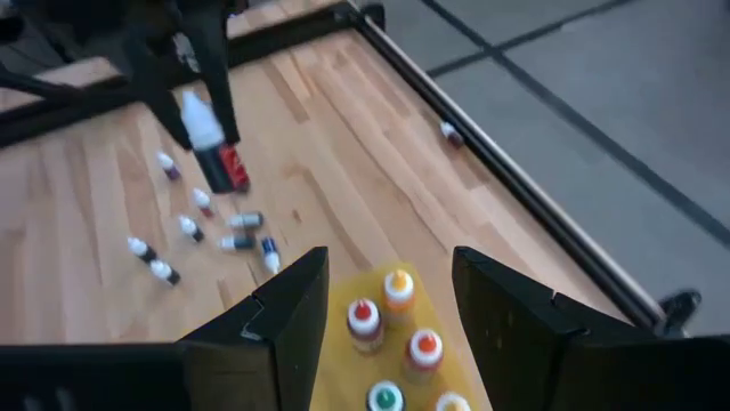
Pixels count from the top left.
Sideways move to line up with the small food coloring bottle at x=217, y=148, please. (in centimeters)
left by 7.7 centimeters
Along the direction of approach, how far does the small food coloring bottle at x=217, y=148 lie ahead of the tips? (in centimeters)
6.9 centimeters
